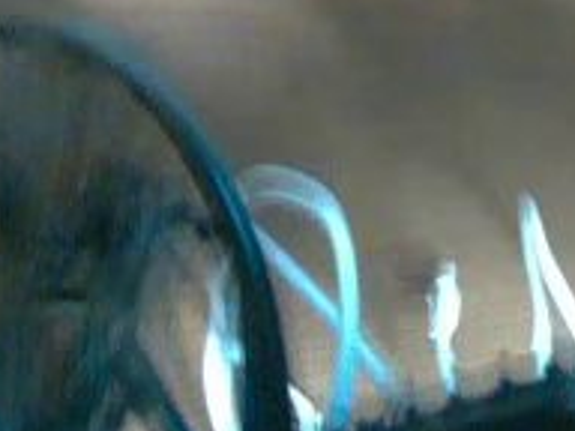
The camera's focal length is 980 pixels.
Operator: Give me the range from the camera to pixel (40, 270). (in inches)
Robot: 10.5 in
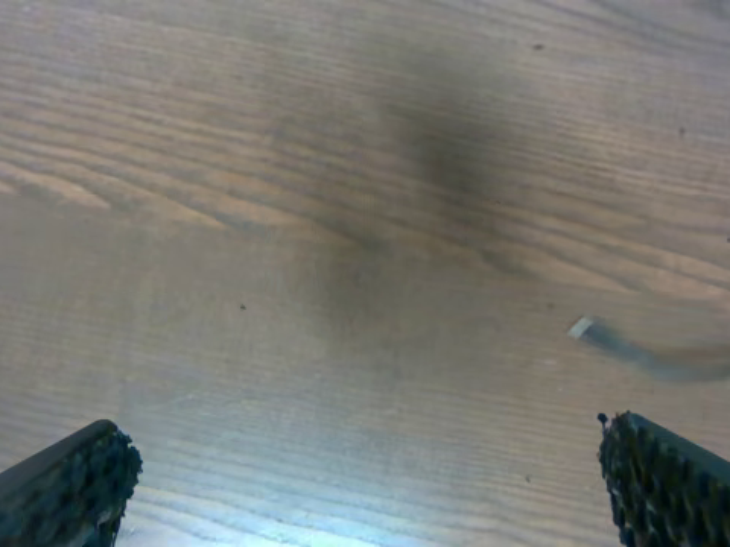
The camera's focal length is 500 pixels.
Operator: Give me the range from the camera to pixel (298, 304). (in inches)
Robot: 12.1 in
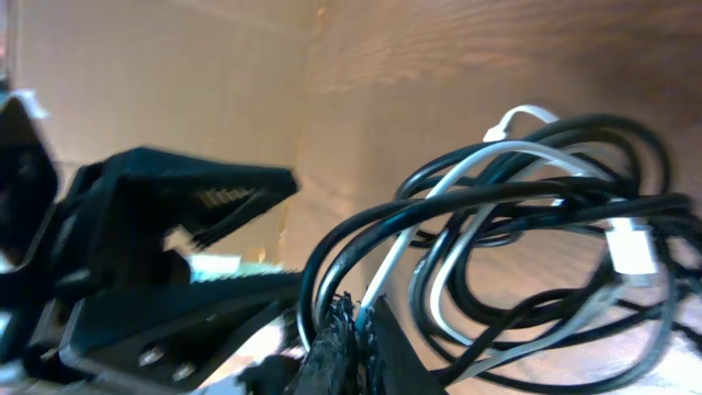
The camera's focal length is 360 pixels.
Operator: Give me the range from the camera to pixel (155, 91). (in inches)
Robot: 30.8 in
